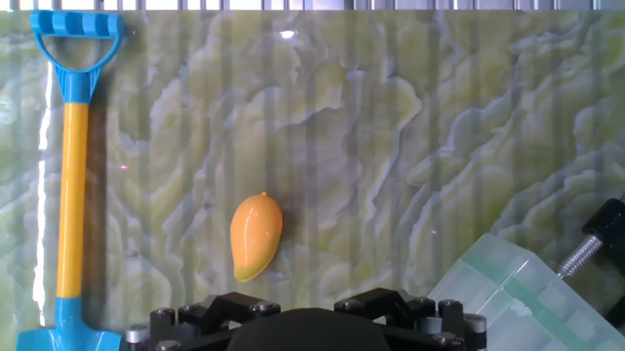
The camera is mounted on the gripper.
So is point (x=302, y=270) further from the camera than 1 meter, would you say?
No
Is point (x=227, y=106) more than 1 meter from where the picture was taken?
No
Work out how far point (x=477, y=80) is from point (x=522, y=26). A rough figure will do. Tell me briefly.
From point (x=477, y=80) to point (x=522, y=26) it is 0.07 meters.
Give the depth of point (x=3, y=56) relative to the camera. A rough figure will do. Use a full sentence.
From the viewpoint of this photo, point (x=3, y=56) is 0.42 meters away.
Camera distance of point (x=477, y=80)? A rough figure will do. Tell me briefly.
The scene depth at point (x=477, y=80) is 0.43 meters.
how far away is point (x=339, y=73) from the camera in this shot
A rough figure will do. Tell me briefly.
Point (x=339, y=73) appears at a camera distance of 0.42 meters.
